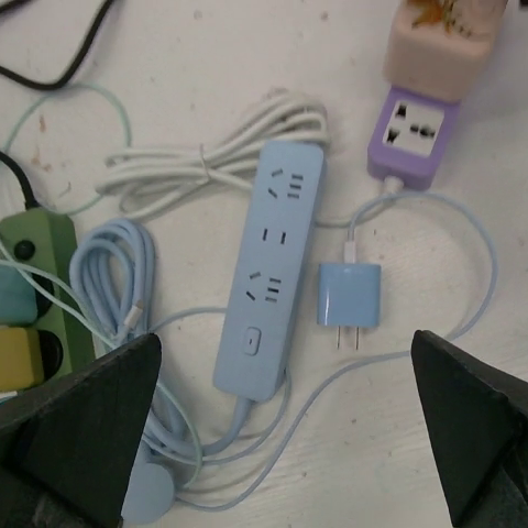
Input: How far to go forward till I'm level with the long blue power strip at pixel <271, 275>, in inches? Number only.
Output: 4.1
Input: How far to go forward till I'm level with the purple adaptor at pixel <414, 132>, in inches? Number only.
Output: 7.0
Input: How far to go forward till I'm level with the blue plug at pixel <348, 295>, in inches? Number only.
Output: 3.7
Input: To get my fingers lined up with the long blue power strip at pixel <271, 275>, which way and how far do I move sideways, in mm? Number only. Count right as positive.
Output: -17
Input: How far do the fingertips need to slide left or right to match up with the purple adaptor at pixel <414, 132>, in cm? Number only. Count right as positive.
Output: +7.9
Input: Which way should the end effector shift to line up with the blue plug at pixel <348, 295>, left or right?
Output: right
